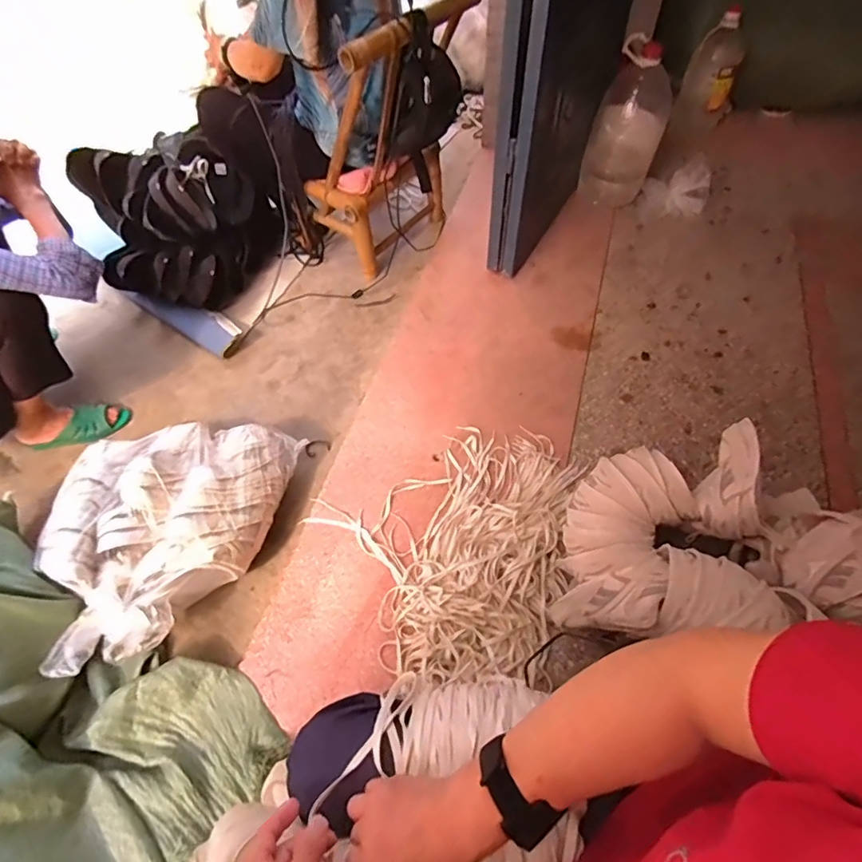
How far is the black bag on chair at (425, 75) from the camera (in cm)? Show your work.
Edge pixels: (419, 9), (399, 157)
Actual size ≈ 33.0 cm
Size in the image = √((419 − 399)² + (157 − 9)²) = 149 px
Focal length ≈ 500 px
Distance from the camera = focal length × actual size / size in the image = 500 × 33.0 / 149 = 110.7 cm
